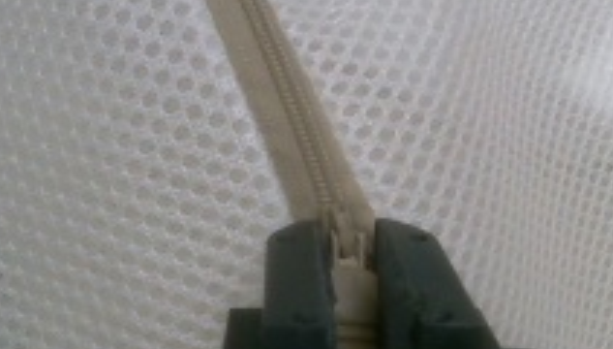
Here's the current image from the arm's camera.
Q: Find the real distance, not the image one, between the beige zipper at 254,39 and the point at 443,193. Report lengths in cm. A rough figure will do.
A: 5 centimeters
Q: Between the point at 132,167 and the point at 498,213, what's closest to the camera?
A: the point at 132,167
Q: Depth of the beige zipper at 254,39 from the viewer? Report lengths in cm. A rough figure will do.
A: 11 centimeters
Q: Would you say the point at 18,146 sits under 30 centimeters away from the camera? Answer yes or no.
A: yes
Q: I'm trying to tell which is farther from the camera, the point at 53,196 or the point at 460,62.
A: the point at 460,62
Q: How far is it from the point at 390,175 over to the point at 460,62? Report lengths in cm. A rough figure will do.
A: 4 centimeters
